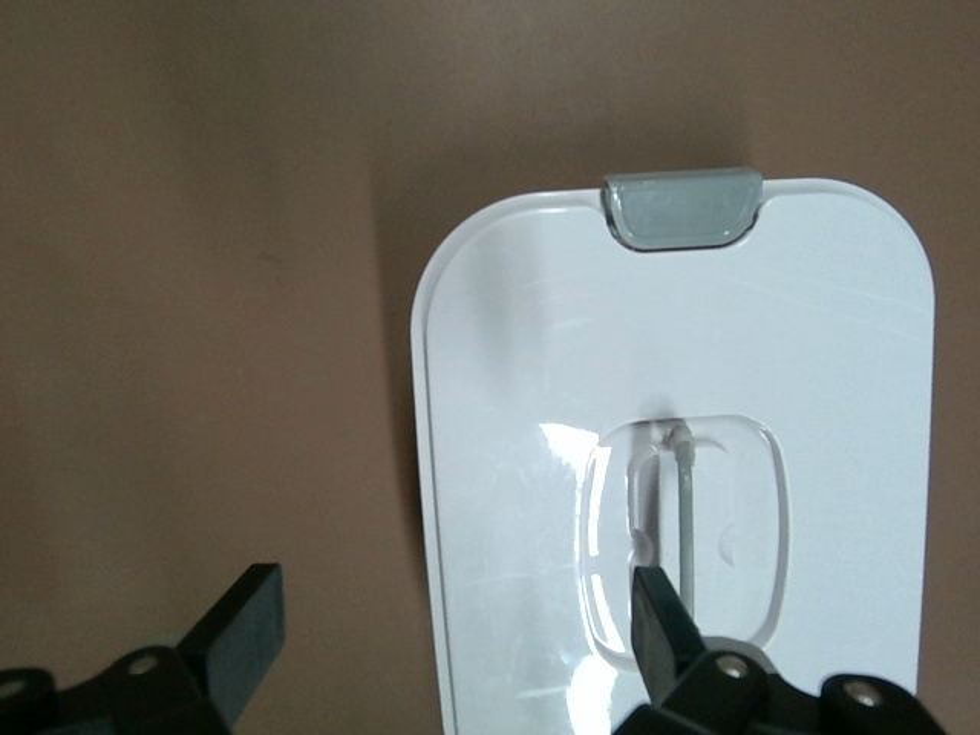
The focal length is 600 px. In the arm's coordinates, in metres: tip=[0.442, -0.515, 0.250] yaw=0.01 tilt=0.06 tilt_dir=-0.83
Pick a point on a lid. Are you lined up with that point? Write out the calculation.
Lid: at (590, 363)
Spot straight below the gripper: (462, 482)
Offset right in the picture ≈ 0.058 m
Offset up in the picture ≈ 0.052 m
Picture right, in the arm's axes = (cos(yaw), sin(yaw)) = (cos(0.01), sin(0.01)) = (1.000, 0.010)
Picture up, in the arm's axes = (-sin(yaw), cos(yaw)) = (-0.010, 1.000)
Move = offset right × picture right + offset up × picture up = 0.058 × (1.000, 0.010) + 0.052 × (-0.010, 1.000) = (0.057, 0.053) m
Goal = tip + move = (0.442, -0.515) + (0.057, 0.053) = (0.499, -0.462) m
Distance to move = √(0.057² + 0.053²) = 0.078 m
Lined up (within 0.02 m)? 0.078 ≥ 0.02, so no
